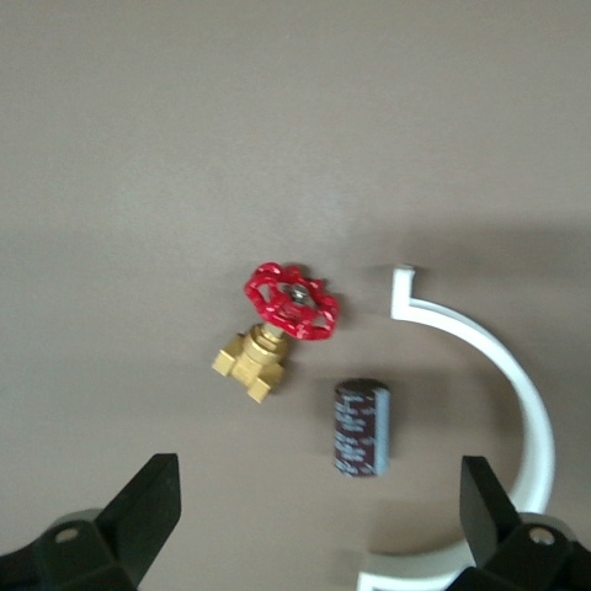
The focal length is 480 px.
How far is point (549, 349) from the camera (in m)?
0.258
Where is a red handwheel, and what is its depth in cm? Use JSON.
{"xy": [280, 321], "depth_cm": 22.5}
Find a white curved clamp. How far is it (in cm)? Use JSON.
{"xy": [532, 408], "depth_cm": 24.2}
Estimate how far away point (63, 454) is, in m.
0.310
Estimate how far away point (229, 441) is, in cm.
29.2
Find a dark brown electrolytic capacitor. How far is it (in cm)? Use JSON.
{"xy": [361, 426], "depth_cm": 24.8}
